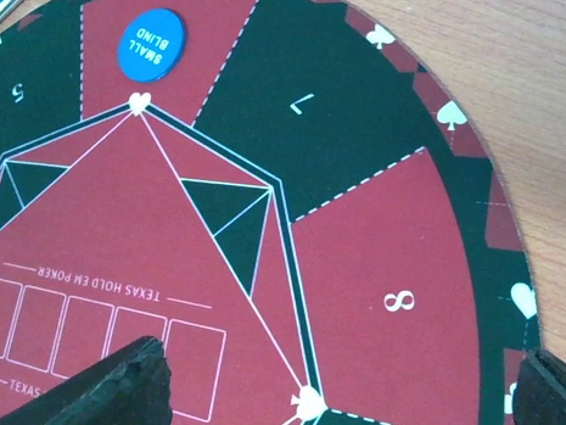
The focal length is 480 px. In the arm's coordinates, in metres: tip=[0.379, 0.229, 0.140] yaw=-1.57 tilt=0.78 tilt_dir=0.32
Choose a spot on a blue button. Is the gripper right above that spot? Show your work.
Blue button: at (151, 45)
Going straight down, the gripper lands at: (432, 339)
Error right in the picture ≈ -0.164 m
Error up in the picture ≈ 0.177 m
Picture right, in the arm's axes = (cos(yaw), sin(yaw)) = (cos(-1.57), sin(-1.57)) = (0.001, -1.000)
Picture up, in the arm's axes = (-sin(yaw), cos(yaw)) = (1.000, 0.001)
Move = error right × picture right + error up × picture up = -0.164 × (0.001, -1.000) + 0.177 × (1.000, 0.001) = (0.177, 0.164) m
Target = tip + move = (0.379, 0.229) + (0.177, 0.164) = (0.556, 0.393) m
Length of the move = √(0.177² + 0.164²) = 0.241 m
Lined up (within 0.02 m)? 0.241 ≥ 0.02, so no
